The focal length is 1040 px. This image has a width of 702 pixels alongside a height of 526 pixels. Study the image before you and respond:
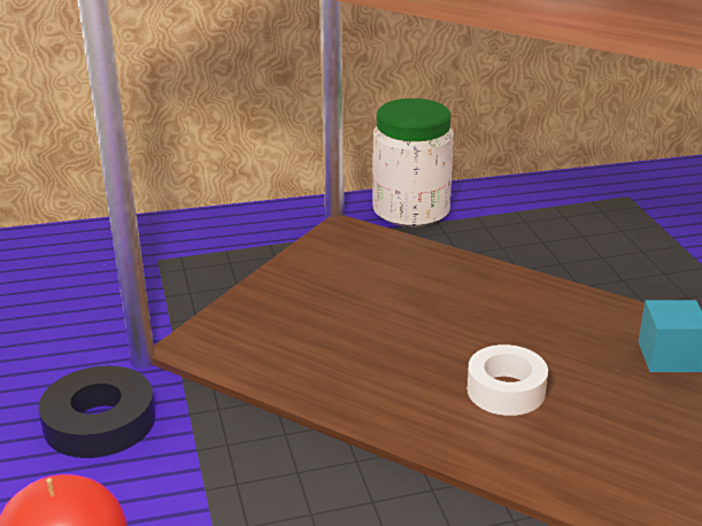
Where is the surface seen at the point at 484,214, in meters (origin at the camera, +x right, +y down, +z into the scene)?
(0.119, -0.044, 0.928)

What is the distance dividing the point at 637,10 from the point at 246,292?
0.413 m

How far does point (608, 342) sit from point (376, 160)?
26.4 cm

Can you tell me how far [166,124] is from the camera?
112.9 cm

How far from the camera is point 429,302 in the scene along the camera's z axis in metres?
0.791

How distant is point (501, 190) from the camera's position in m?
0.969

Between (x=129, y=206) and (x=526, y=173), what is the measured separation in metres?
0.453

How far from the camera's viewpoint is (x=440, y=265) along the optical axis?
2.748 ft

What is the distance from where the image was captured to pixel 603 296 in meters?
0.795

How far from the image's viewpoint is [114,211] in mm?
671

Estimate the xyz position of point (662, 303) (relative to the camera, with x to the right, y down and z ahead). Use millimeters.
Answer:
(217, 28, 720)

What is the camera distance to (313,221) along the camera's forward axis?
91.9cm

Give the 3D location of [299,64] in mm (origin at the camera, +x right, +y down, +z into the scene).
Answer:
(-56, -213, 1126)

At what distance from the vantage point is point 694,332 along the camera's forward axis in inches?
27.35

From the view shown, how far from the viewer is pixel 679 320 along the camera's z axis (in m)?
0.702

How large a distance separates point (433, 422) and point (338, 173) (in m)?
0.291
